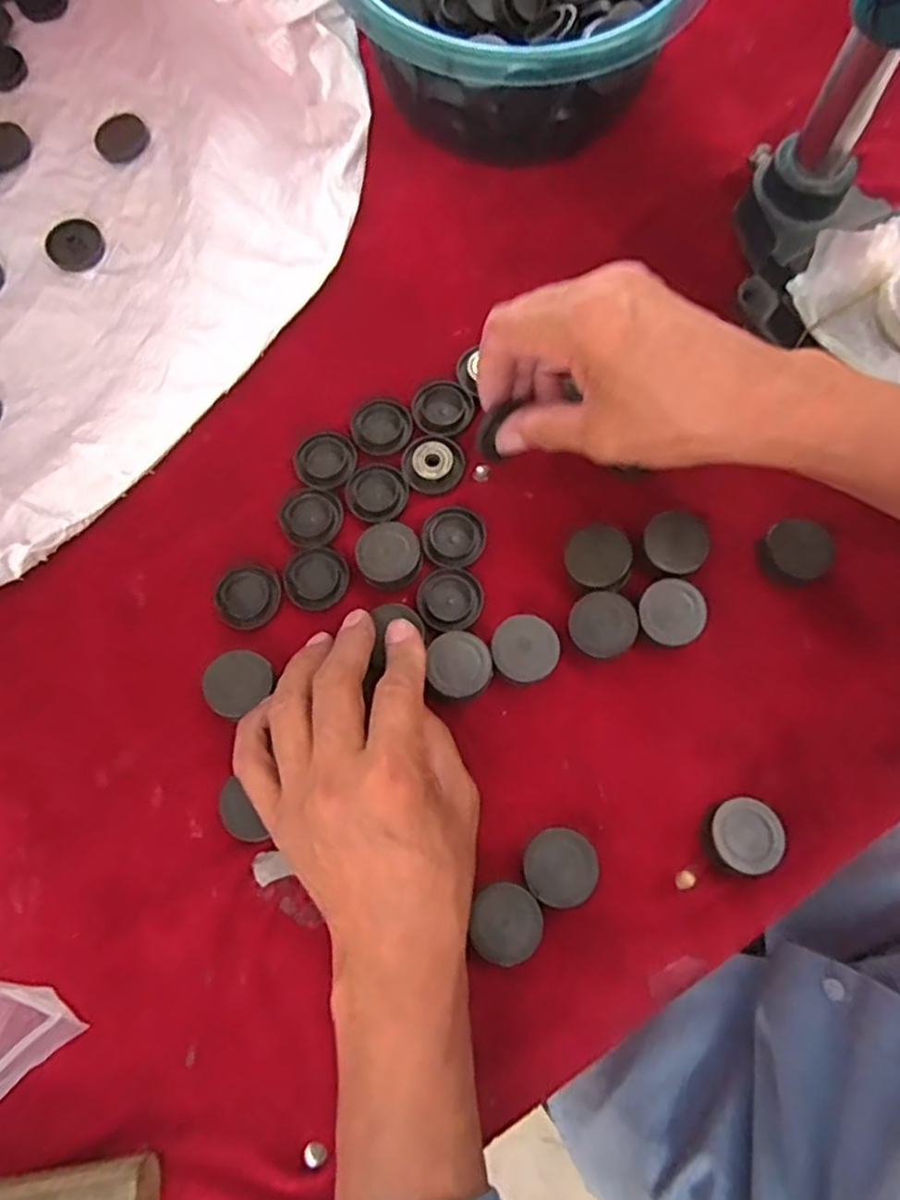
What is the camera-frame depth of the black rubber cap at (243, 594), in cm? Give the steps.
Opposite edges: (213, 597), (282, 597)
True size across the line of sight ≈ 3.6 cm
Size in the image = 282 - 213 = 69 px
Focal length ≈ 700 px
Distance from the camera = focal length * true size / size in the image = 700 * 3.6 / 69 = 36.5 cm
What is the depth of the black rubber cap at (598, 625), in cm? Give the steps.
Opposite edges: (567, 625), (638, 625)
True size across the line of sight ≈ 3.6 cm
Size in the image = 638 - 567 = 71 px
Distance from the camera = focal length * true size / size in the image = 700 * 3.6 / 71 = 35.5 cm
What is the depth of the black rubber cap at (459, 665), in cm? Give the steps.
Opposite edges: (459, 631), (459, 700)
True size across the line of sight ≈ 3.4 cm
Size in the image = 700 - 631 = 69 px
Distance from the camera = focal length * true size / size in the image = 700 * 3.4 / 69 = 34.5 cm
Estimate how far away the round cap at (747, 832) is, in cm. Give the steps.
Opposite edges: (747, 797), (747, 877)
True size across the line of sight ≈ 3.7 cm
Size in the image = 877 - 797 = 80 px
Distance from the camera = focal length * true size / size in the image = 700 * 3.7 / 80 = 32.4 cm
